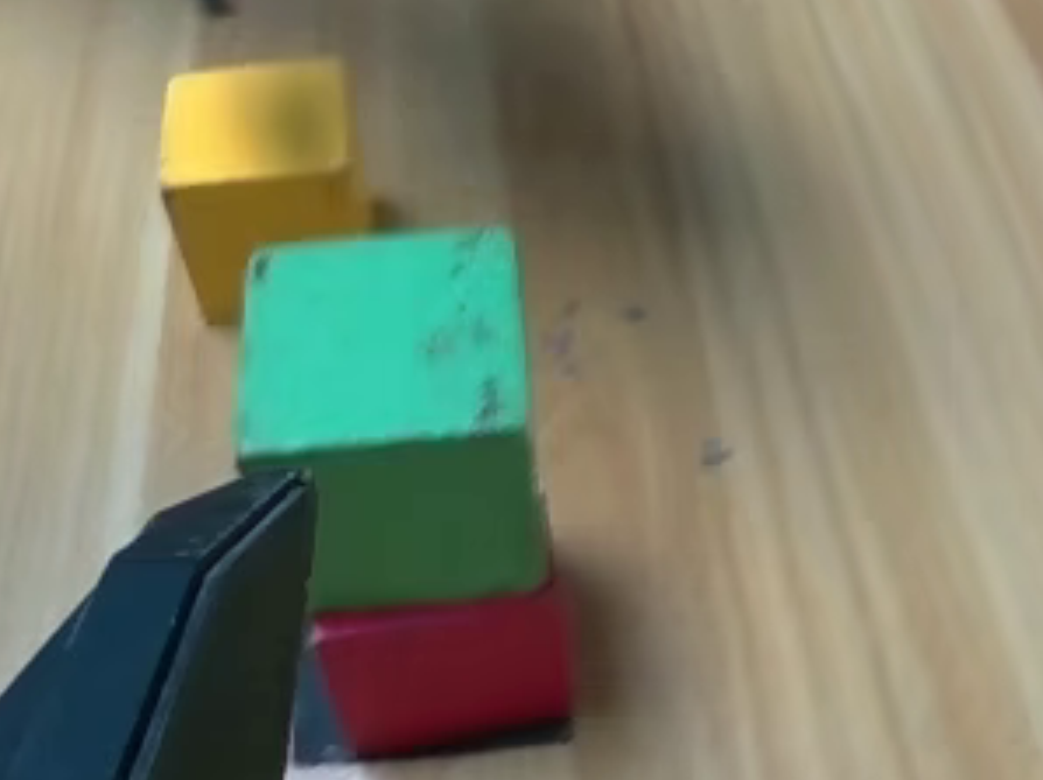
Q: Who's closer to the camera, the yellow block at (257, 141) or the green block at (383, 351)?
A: green block
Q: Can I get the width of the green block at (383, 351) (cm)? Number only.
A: 4
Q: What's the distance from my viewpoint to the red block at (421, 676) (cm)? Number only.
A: 23
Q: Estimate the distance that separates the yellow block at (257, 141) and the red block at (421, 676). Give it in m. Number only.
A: 0.13
